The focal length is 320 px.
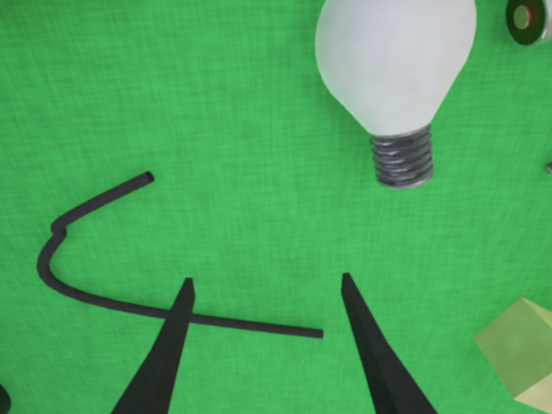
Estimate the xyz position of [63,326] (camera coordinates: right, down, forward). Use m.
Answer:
(-0.153, 0.086, 0.233)

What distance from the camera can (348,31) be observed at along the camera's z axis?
10.6 cm

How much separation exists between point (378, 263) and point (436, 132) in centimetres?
8.7

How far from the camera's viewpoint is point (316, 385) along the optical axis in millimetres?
270

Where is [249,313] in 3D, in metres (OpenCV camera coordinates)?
(-0.019, 0.076, 0.230)

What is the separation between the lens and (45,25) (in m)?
0.145

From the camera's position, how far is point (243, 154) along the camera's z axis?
0.573 feet

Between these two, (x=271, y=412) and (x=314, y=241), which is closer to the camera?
(x=314, y=241)

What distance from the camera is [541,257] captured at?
211mm

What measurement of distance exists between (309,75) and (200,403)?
27.5cm

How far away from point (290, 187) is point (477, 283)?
5.82 inches

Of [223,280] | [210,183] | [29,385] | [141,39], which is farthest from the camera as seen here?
[29,385]

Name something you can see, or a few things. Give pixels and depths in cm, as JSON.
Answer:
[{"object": "block", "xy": [522, 352], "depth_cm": 21.1}, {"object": "bulb", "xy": [395, 72], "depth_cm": 10.6}]

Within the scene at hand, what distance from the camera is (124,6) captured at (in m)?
0.142

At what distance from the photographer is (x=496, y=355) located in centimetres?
22.5

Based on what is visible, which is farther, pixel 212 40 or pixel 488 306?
pixel 488 306

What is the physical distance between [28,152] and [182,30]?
0.106 m

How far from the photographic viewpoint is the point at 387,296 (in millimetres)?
224
